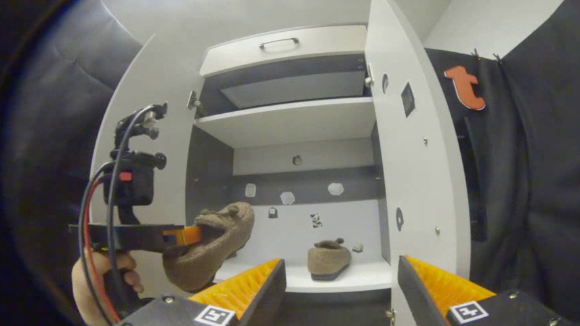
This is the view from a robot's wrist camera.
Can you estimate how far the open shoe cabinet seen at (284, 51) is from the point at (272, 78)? Around 11.1 cm
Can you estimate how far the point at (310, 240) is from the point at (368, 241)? Around 18.4 cm
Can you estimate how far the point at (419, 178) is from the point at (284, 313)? Around 61.2 cm
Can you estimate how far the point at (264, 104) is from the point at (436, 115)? Around 70.2 cm
